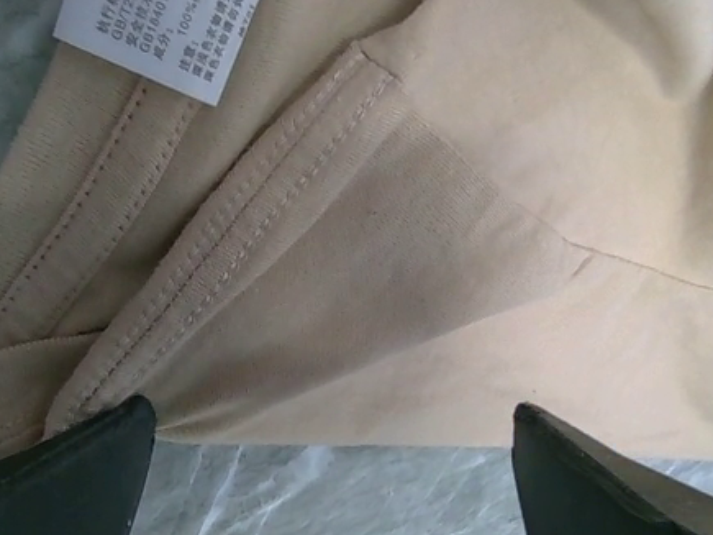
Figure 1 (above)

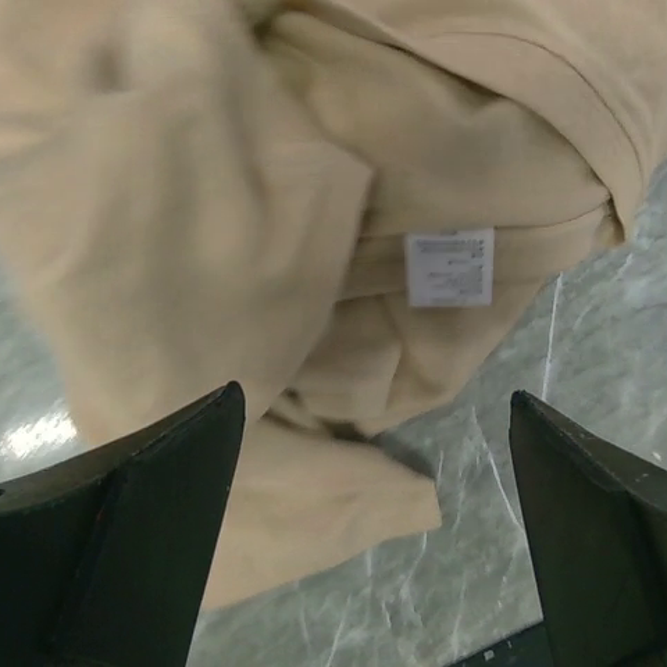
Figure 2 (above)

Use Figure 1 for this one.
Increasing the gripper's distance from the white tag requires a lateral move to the right.
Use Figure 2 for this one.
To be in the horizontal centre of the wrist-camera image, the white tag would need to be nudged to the left.
